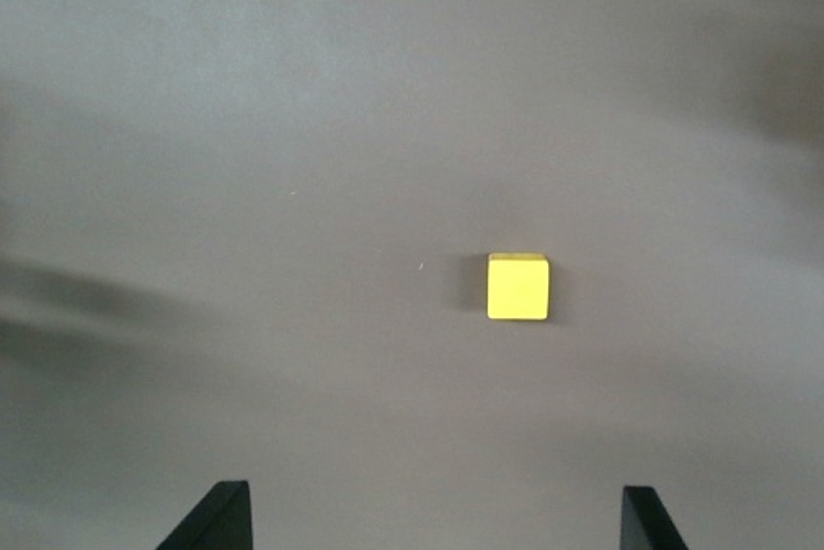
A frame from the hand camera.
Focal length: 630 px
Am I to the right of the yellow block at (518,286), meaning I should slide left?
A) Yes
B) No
B) No
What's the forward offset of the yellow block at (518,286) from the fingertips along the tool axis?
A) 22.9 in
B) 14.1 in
B) 14.1 in
